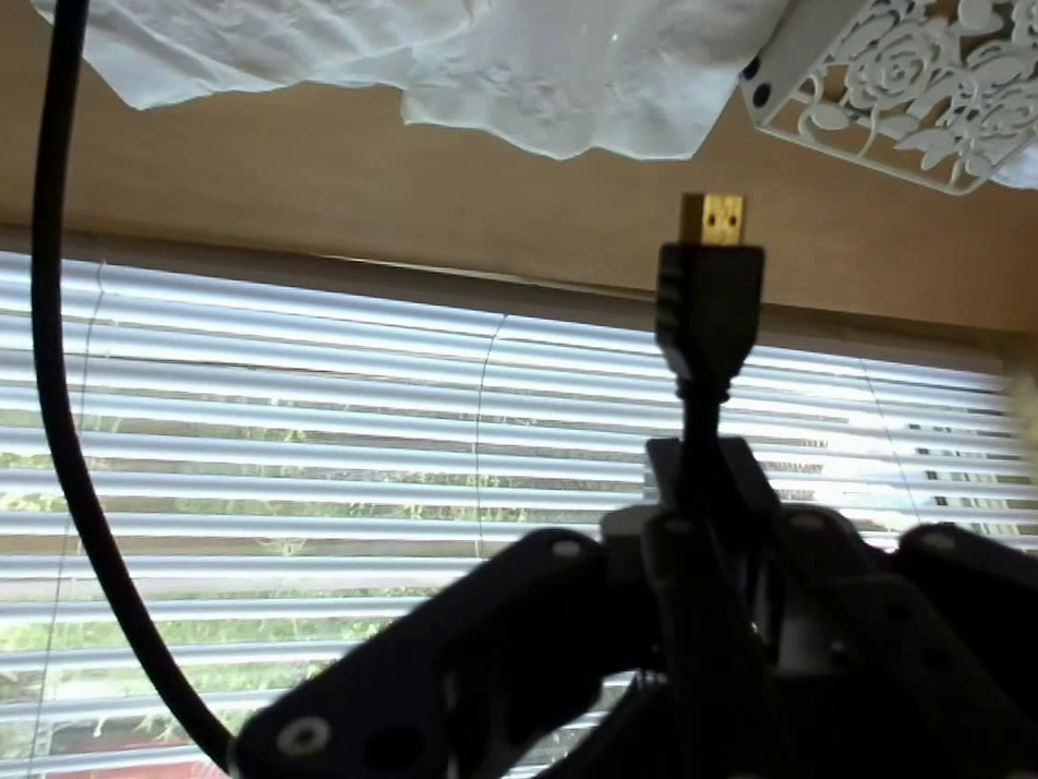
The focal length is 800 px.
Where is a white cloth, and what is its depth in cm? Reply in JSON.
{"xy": [569, 71], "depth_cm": 37.6}
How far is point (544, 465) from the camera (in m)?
0.527
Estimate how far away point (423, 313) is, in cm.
52.6
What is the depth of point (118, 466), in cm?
43.5
